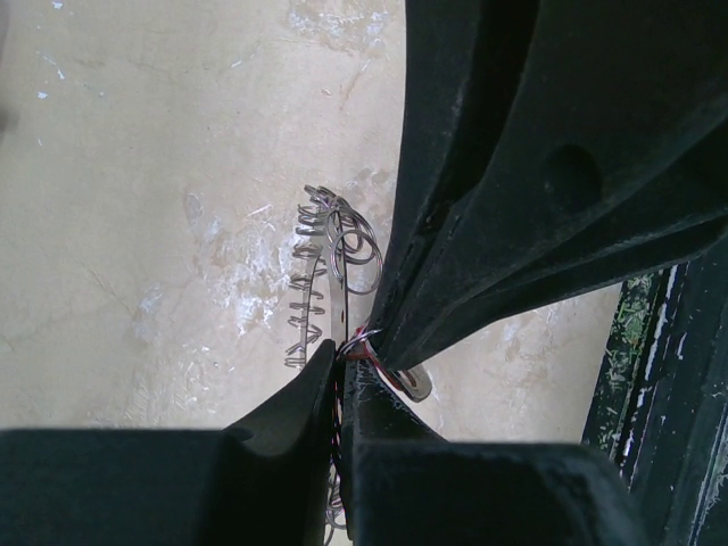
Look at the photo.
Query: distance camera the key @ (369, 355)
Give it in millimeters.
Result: around 120 millimeters
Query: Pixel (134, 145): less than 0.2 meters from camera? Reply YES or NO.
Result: NO
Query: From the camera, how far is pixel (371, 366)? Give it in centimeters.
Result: around 11.5 centimeters
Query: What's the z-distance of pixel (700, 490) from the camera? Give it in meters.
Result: around 0.319 meters
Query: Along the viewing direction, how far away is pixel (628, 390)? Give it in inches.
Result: around 13.1 inches
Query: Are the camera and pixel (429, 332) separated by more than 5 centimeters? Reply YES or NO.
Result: YES
